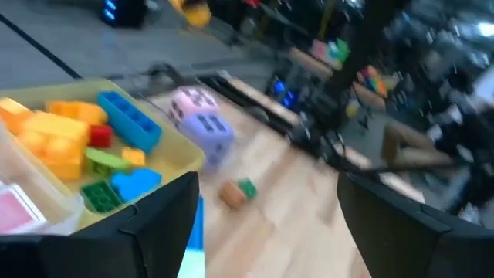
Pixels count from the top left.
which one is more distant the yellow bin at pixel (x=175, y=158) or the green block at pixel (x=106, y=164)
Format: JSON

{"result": "yellow bin"}

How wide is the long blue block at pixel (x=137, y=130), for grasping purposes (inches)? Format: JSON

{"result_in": 2.2}

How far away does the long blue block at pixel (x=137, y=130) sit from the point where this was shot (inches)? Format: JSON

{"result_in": 15.9}

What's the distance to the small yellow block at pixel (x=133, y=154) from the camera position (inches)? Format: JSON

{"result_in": 15.7}

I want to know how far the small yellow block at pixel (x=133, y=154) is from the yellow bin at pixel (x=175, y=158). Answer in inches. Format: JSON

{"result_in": 2.7}

